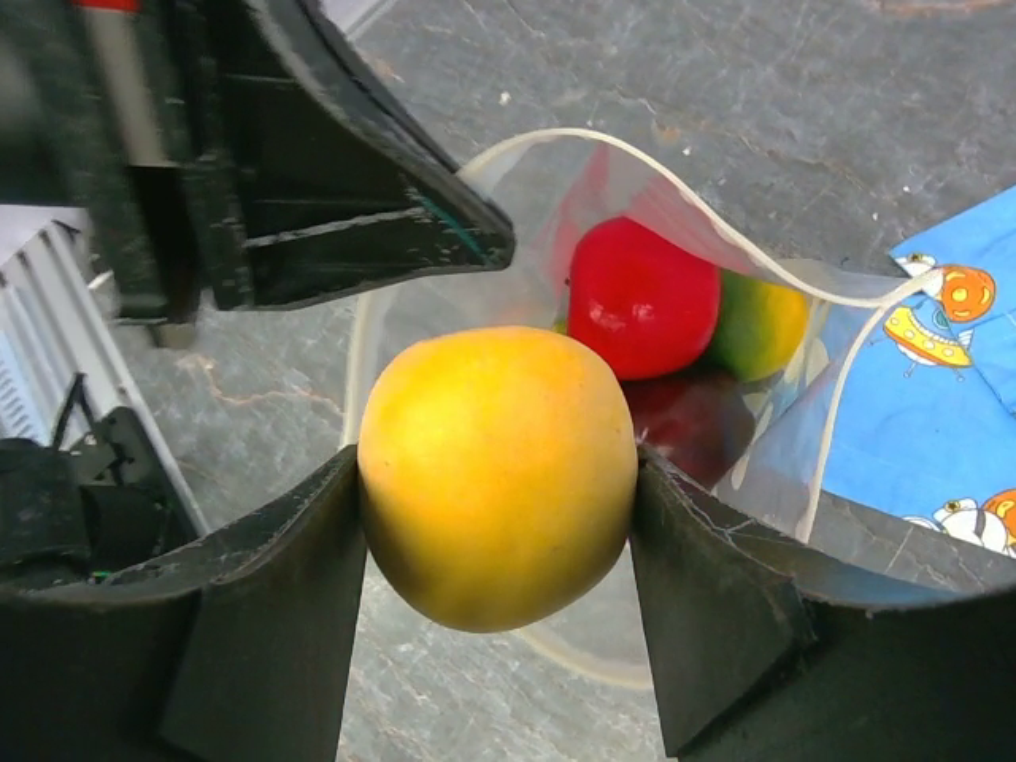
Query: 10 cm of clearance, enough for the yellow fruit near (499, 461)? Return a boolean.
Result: true
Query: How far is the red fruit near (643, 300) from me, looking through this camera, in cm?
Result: Looks like 28.0 cm.
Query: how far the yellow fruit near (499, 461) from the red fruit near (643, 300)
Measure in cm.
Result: Looks like 19.0 cm.
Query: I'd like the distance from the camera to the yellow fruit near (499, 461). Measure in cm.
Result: 10.8 cm from the camera.
